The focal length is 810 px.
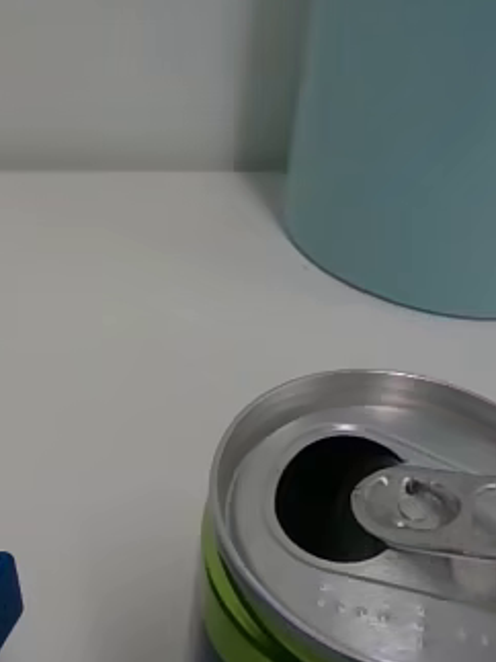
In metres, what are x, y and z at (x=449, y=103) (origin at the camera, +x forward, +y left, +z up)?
(0.296, -0.076, 0.085)

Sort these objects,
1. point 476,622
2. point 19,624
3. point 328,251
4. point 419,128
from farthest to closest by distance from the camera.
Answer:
point 328,251 > point 419,128 > point 19,624 > point 476,622

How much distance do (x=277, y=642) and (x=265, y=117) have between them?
0.368 m

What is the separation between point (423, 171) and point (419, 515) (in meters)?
0.234

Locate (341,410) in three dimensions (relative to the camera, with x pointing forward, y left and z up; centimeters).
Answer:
(11.7, -1.4, -1.2)

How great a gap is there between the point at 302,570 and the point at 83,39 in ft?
1.115

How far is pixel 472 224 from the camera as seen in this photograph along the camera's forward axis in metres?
0.318

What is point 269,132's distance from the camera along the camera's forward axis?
43.0cm

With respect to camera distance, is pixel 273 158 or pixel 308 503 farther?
pixel 273 158

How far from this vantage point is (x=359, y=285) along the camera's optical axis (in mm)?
351

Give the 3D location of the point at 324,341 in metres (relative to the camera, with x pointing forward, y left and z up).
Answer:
(0.317, -0.031, -0.004)

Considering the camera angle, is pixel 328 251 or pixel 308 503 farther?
pixel 328 251

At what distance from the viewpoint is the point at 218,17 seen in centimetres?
38.8

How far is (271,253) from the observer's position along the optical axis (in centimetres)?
37.0

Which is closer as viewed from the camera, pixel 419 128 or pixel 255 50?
pixel 419 128

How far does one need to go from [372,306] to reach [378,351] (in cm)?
3.4

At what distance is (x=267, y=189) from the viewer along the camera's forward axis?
0.424 meters

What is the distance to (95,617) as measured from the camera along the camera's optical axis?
20.1cm

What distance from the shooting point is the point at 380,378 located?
0.398 feet

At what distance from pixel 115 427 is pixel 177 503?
38 mm

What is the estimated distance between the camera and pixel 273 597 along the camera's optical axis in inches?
3.47

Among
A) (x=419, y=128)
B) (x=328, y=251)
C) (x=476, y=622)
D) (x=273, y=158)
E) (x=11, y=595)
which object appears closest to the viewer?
(x=476, y=622)

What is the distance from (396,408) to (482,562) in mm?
29
